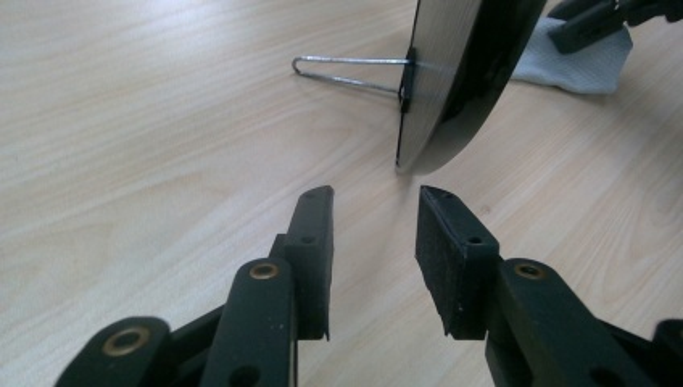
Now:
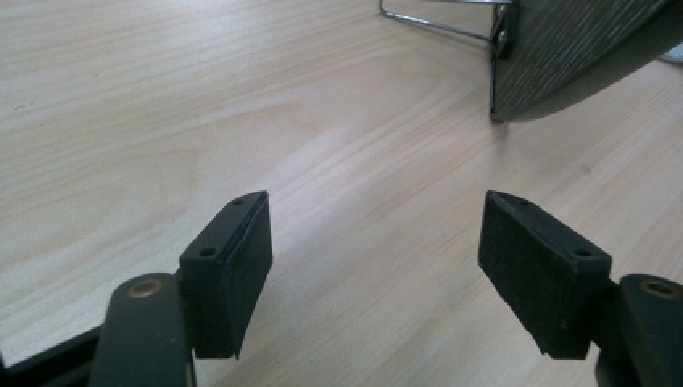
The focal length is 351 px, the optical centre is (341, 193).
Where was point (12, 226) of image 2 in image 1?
out of view
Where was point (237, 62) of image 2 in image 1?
[154, 134]
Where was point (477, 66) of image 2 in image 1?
[388, 117]
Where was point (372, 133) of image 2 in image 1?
[280, 192]
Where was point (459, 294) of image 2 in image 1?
[353, 341]
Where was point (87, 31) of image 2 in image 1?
[9, 116]
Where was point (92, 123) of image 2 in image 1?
[9, 206]
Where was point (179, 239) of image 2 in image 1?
[89, 311]
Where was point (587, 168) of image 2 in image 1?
[487, 208]
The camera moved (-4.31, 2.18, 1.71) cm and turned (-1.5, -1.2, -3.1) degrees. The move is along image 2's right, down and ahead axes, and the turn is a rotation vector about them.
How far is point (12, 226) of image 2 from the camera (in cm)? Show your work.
Same point in image 1: out of view, so can't triangulate
Estimated depth ~ 11.8 cm
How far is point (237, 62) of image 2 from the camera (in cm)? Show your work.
Same point in image 1: (154, 134)
Lens distortion: small
With the camera's turn undone = (154, 134) rotated by (1.5, 1.2, 3.1) degrees = (166, 115)
Disparity in x = 166 - 237 = -71 px
Pixels from centre = 166 - 341 = -175 px
Depth = (focal length * move right - pixels from centre * move ahead) / disparity = (351 * (-4.31) - (-175) * 1.71) / (-71) = (-1512.81 - (-299.25)) / (-71) = -1213.56 / (-71) = 17.1 cm
